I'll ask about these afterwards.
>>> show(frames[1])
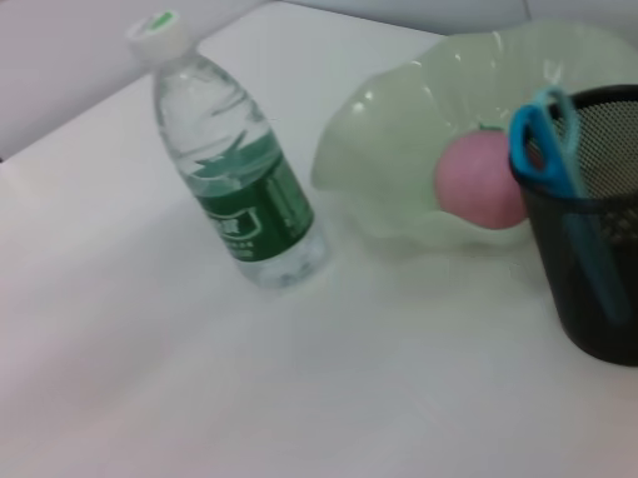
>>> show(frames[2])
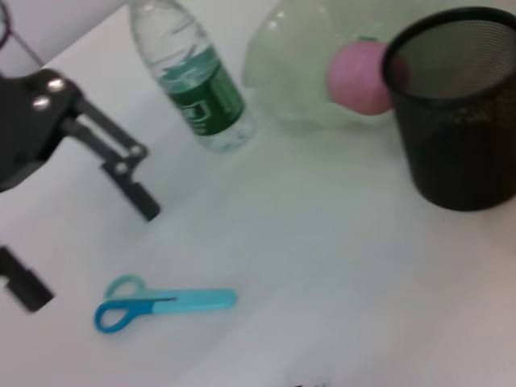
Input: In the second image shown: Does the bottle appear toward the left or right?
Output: Left.
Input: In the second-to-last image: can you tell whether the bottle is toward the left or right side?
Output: Left.
